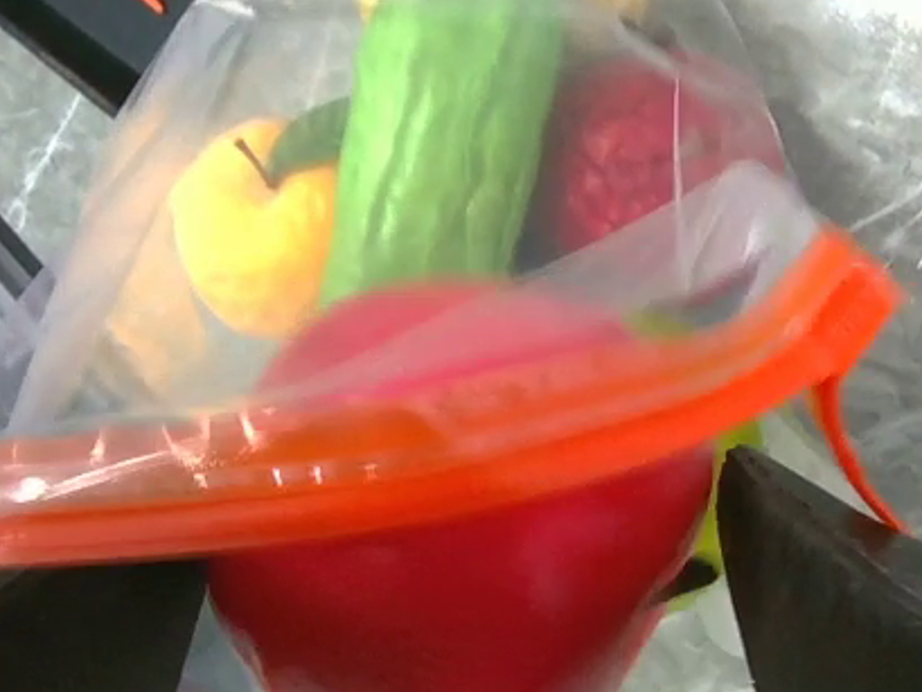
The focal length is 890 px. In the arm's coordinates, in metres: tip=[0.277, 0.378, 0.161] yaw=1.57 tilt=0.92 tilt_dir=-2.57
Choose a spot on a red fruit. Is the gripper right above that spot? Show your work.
Red fruit: at (456, 630)
Spot straight below the gripper: (463, 463)
Gap right in the picture: about 0.021 m
Gap up in the picture: about -0.012 m
Picture right, in the arm's axes = (cos(yaw), sin(yaw)) = (cos(1.57), sin(1.57)) = (0.001, 1.000)
Picture up, in the arm's axes = (-sin(yaw), cos(yaw)) = (-1.000, 0.001)
Move = gap right * picture right + gap up * picture up = 0.021 * (0.001, 1.000) + (-0.012) * (-1.000, 0.001) = (0.012, 0.021) m
New position = tip + move = (0.277, 0.378) + (0.012, 0.021) = (0.289, 0.399) m
Distance to move = sqrt(0.012^2 + 0.021^2) = 0.024 m
Lined up (within 0.02 m)? 0.024 >= 0.02, so no
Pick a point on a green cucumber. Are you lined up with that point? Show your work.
Green cucumber: at (445, 89)
Spot straight below the gripper: (463, 463)
Gap right in the picture: about -0.038 m
Gap up in the picture: about 0.070 m
Picture right, in the arm's axes = (cos(yaw), sin(yaw)) = (cos(1.57), sin(1.57)) = (0.001, 1.000)
Picture up, in the arm's axes = (-sin(yaw), cos(yaw)) = (-1.000, 0.001)
Move = gap right * picture right + gap up * picture up = -0.038 * (0.001, 1.000) + 0.070 * (-1.000, 0.001) = (-0.070, -0.038) m
New position = tip + move = (0.277, 0.378) + (-0.070, -0.038) = (0.207, 0.340) m
Distance to move = sqrt((-0.070)^2 + (-0.038)^2) = 0.080 m
Lined up (within 0.02 m)? 0.080 >= 0.02, so no
